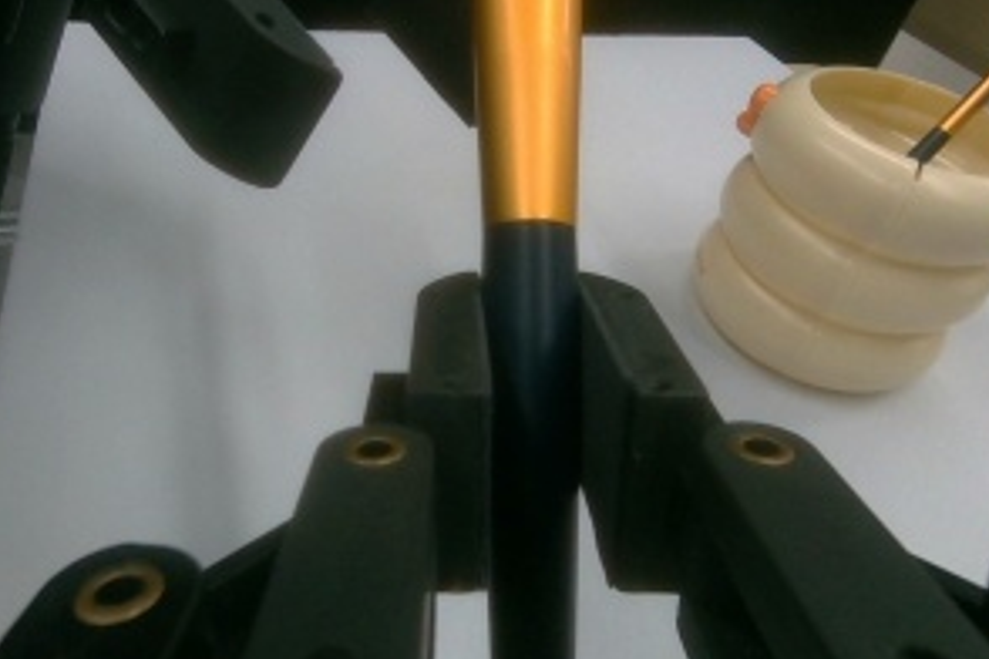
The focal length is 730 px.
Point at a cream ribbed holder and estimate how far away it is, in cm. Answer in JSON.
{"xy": [852, 250], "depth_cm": 24.9}
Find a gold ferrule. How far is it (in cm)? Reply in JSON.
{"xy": [519, 25], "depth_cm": 8.8}
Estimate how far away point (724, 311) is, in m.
0.294
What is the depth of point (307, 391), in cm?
25.3
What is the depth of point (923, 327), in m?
0.260
